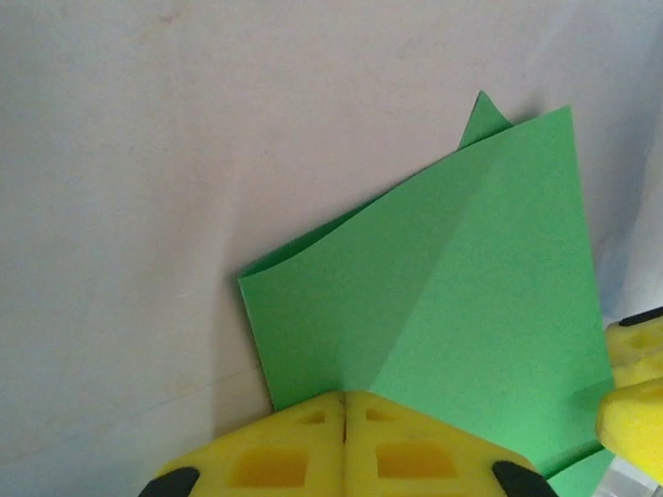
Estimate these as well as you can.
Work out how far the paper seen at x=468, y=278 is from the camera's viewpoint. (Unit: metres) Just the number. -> 0.109
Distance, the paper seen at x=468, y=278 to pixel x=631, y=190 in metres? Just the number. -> 0.118
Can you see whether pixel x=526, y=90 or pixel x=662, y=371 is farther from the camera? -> pixel x=662, y=371
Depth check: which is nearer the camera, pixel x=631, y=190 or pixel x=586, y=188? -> pixel x=586, y=188
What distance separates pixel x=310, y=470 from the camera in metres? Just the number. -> 0.064
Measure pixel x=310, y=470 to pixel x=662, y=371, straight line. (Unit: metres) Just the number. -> 0.127
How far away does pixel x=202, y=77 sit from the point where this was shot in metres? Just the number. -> 0.061
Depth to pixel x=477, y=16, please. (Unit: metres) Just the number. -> 0.094
